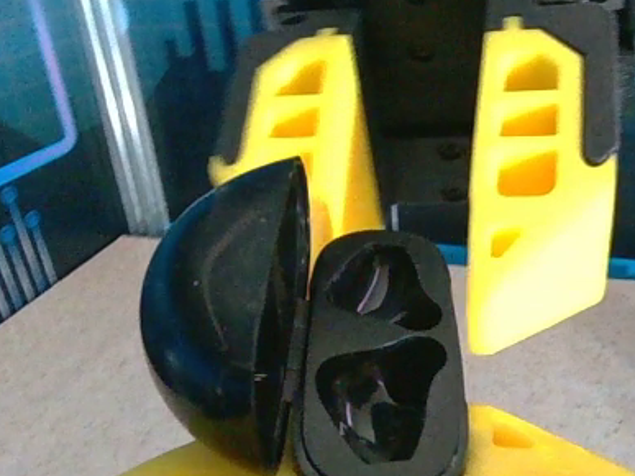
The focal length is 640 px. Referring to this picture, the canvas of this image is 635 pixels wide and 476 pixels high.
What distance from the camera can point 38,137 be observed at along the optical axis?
2.521 ft

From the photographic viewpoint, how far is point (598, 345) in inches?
22.36

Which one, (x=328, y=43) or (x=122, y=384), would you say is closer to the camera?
(x=328, y=43)

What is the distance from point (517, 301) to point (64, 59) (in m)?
0.798

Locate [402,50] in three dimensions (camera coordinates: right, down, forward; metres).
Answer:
(0.021, -0.047, 0.157)

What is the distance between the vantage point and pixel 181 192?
917 mm

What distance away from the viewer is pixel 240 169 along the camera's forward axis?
127mm

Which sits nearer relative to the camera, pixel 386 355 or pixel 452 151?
pixel 386 355

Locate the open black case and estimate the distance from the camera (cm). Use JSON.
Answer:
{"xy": [378, 384], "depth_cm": 8.3}

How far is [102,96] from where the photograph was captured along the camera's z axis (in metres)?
0.845

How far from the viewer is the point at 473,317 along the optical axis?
104 millimetres

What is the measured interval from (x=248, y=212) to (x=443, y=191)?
4.37 inches

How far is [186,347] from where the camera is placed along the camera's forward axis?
0.066 metres

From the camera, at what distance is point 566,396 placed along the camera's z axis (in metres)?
0.517

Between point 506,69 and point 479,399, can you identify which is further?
point 479,399

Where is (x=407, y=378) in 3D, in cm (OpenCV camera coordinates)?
(1.2, 1.8, 8.4)

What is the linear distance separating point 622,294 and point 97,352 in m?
0.537
